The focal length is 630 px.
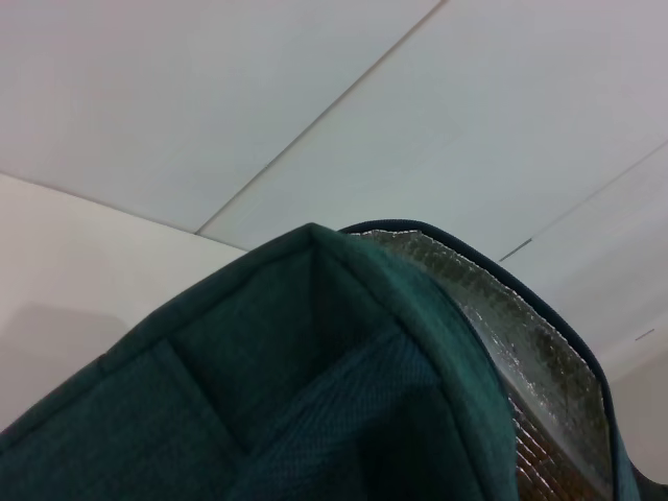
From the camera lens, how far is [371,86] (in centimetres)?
41.8

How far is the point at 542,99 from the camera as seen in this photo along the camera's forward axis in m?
0.506

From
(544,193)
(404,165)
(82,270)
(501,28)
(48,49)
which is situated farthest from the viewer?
(544,193)

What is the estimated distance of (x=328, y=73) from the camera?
0.394 m

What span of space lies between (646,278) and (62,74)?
3.145ft

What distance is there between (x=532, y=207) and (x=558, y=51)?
22.2 centimetres

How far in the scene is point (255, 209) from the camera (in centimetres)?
48.0

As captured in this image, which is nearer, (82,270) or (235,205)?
(82,270)

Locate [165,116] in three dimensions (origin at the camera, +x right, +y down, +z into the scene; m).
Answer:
(-0.094, -0.080, 0.373)

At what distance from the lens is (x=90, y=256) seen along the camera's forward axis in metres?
0.374

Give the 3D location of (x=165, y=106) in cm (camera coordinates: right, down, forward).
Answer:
(-9.3, -8.4, 36.7)

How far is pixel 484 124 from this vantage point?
1.655ft

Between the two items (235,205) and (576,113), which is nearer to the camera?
(235,205)

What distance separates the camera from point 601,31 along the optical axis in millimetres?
465

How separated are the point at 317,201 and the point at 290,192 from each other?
3.2 cm

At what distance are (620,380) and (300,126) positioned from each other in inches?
58.21

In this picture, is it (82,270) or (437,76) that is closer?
(82,270)

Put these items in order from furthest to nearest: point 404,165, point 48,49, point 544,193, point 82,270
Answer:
point 544,193
point 404,165
point 82,270
point 48,49

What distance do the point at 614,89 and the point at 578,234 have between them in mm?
265

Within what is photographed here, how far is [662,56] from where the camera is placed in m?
0.521

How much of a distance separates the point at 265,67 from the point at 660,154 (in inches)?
19.15

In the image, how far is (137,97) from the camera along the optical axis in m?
0.354

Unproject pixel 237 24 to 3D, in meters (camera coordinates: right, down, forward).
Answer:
(-0.048, -0.122, 0.339)
